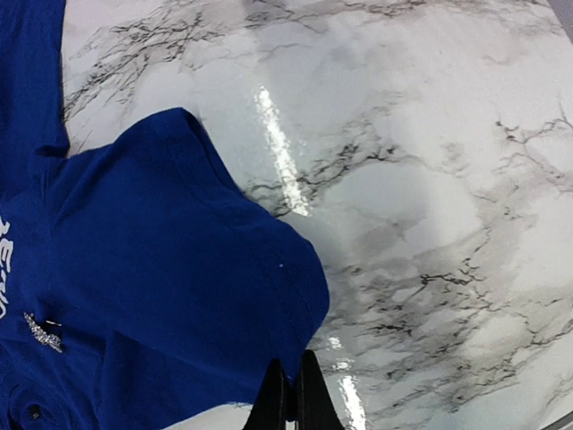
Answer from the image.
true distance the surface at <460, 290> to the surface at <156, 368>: 7.2 inches
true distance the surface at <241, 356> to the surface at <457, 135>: 6.1 inches
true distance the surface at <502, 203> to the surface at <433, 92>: 2.7 inches
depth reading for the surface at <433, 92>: 5.4 inches
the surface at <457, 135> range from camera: 5.4 inches
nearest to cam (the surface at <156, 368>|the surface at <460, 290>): the surface at <460, 290>
